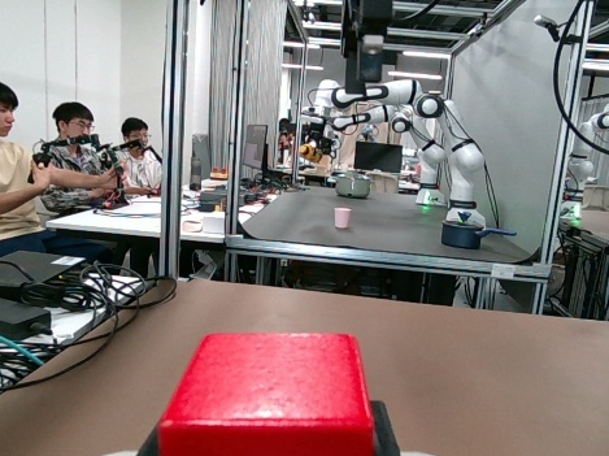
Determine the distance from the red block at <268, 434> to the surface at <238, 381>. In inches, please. 0.8 inches
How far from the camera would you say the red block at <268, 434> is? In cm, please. 11.6 centimetres
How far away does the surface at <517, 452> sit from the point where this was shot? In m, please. 0.651 metres
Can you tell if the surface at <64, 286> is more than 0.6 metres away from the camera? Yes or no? yes
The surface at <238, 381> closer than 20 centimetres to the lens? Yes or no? yes
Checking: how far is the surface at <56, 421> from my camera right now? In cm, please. 65.5 centimetres
